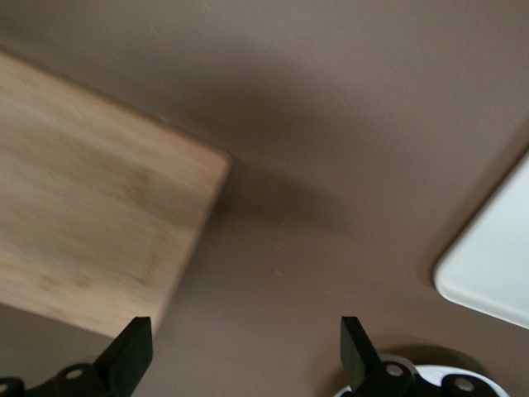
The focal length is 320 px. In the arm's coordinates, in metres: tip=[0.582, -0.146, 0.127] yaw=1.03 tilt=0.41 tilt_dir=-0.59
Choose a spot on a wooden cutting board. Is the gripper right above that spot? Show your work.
Wooden cutting board: pixel (109, 193)
Spot straight below the gripper: (257, 201)
Gap right in the image ~ -0.121 m
Gap up in the image ~ 0.016 m
Image right, in the arm's axes = (cos(yaw), sin(yaw)) = (cos(1.03), sin(1.03)) = (0.515, 0.857)
Image up, in the arm's axes = (-sin(yaw), cos(yaw)) = (-0.857, 0.515)
Move = gap right * image right + gap up * image up = -0.121 * (0.515, 0.857) + 0.016 * (-0.857, 0.515) = (-0.076, -0.095) m
New position = tip + move = (0.582, -0.146) + (-0.076, -0.095) = (0.506, -0.241) m
Distance to move = sqrt((-0.076)**2 + (-0.095)**2) = 0.122 m
Lined up (within 0.02 m)? 0.122 >= 0.02, so no
